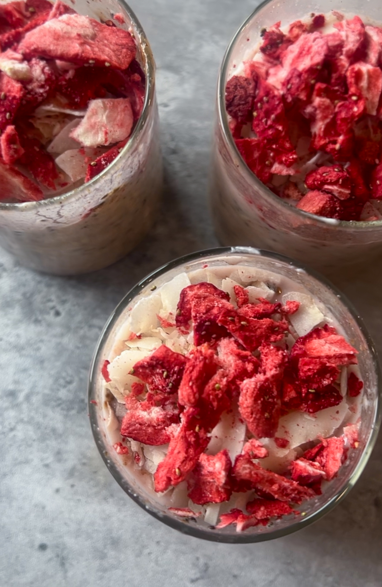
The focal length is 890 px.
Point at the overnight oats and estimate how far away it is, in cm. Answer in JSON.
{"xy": [235, 395], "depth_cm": 22.0}
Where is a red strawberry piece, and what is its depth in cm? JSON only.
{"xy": [80, 42], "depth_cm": 22.6}
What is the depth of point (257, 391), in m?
0.214
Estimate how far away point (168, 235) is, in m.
0.292
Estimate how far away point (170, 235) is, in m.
0.292
